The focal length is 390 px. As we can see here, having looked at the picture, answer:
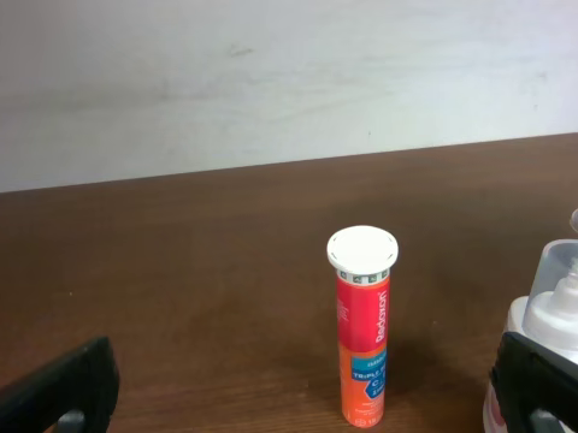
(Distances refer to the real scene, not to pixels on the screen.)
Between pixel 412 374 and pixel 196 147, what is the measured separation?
1.529 feet

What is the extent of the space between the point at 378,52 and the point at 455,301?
0.38 meters

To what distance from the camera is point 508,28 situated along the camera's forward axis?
53.6 cm

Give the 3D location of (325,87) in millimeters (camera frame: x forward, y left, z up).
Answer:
(573, -55, 190)

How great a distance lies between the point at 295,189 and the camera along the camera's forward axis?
54.9cm

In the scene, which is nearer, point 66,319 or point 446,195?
point 66,319

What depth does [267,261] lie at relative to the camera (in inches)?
16.30

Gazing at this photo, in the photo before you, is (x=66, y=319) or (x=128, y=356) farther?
(x=66, y=319)

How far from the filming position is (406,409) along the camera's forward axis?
0.838ft

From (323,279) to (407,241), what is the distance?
10.8cm

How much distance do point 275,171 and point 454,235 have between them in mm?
290

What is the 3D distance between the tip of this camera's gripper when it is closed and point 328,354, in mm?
222

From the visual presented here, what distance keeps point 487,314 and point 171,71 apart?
49.7 cm

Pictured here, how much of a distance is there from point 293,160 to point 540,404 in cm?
57.3

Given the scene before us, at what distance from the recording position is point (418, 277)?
1.201ft

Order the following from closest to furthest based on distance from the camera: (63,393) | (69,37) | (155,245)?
(63,393) → (155,245) → (69,37)

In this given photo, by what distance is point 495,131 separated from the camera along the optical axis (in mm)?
614

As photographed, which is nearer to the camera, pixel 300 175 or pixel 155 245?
pixel 155 245

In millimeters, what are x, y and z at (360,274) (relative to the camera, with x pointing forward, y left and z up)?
(175, -33, -26)

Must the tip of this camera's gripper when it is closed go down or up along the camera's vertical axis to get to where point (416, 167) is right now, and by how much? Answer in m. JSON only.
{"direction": "up", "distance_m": 0.106}

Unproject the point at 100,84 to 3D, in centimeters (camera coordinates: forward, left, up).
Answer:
(56.3, 26.5, 18.6)

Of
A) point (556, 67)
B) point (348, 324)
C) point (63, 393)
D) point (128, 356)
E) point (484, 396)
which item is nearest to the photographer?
point (63, 393)

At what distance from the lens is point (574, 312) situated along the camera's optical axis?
0.18 m

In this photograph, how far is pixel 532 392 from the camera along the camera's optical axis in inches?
3.02

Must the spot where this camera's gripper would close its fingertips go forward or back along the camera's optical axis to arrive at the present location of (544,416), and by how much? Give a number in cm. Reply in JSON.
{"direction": "back", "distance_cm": 1.7}

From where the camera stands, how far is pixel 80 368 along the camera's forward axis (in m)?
0.08

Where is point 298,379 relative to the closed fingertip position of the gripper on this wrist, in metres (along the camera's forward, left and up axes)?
(0.192, -0.003, -0.086)
